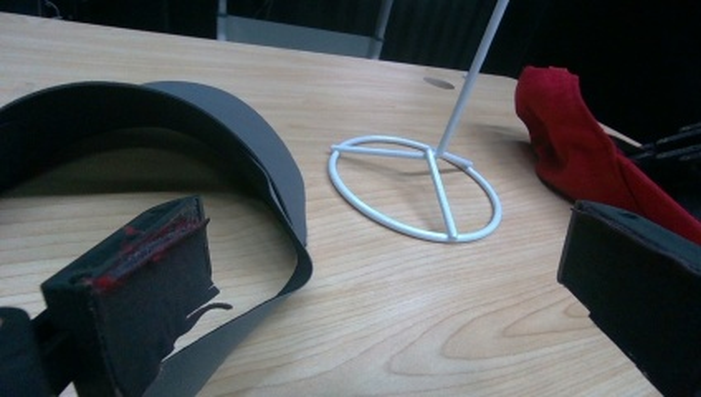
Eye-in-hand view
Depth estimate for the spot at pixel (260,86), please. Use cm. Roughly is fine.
Roughly 38 centimeters from the viewpoint.

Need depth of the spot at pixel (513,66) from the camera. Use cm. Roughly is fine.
149 centimeters.

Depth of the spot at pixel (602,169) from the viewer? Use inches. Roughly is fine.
I'd say 12 inches.

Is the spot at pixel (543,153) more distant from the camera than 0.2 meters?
yes

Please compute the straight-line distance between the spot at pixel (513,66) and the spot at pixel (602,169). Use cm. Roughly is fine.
~139 centimeters

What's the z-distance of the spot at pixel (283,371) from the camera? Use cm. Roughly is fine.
Its depth is about 14 centimeters.

